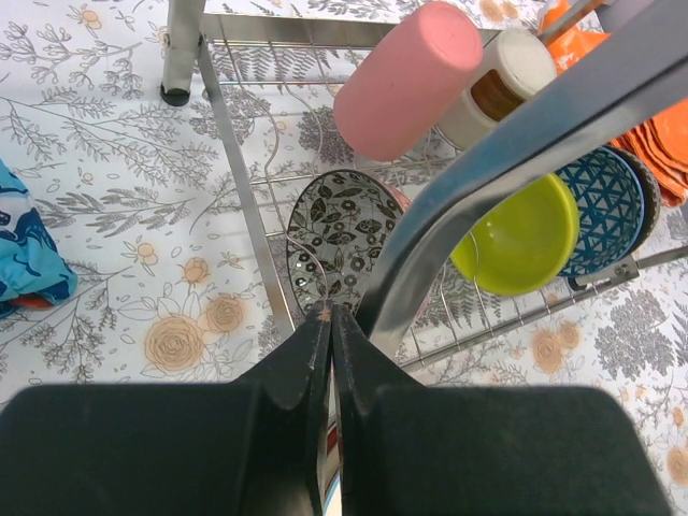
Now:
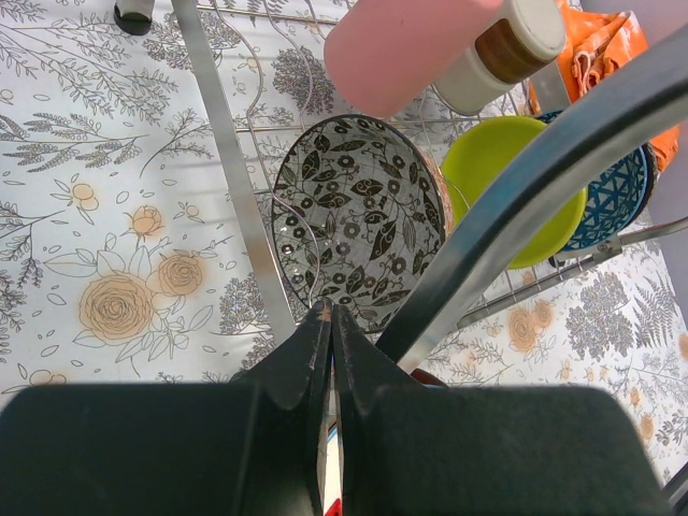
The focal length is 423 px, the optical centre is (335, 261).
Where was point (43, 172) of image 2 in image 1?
[115, 236]
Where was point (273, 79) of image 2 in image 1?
[299, 137]
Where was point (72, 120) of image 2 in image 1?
[136, 192]
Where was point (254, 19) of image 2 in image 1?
[280, 87]
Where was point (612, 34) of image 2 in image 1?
hidden
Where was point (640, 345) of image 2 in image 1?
[682, 363]
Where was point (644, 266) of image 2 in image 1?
[683, 281]
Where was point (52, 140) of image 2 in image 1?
[121, 209]
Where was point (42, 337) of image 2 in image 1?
[117, 370]
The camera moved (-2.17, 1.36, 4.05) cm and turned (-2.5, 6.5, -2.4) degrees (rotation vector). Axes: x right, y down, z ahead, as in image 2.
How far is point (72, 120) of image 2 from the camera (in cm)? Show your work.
Match in image 1: (136, 192)
Lens distortion: small
Corrected for the turn = (136, 192) rotated by (2.5, -6.5, 2.4) degrees = (75, 158)
Disparity in y = 158 − 120 = 38 px
Pixels from centre = 158 − 261 = -103 px
Depth = (focal length × move down − pixels from centre × move ahead) ÷ disparity = (423 × 1.36 − (-103) × 4.05) ÷ 38 = (575.28 − (-417.15)) ÷ 38 = 992.43 ÷ 38 = 26.1 cm
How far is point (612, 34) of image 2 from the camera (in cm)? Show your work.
Match in image 1: hidden, so can't triangulate
Estimated depth ≈ 58.7 cm
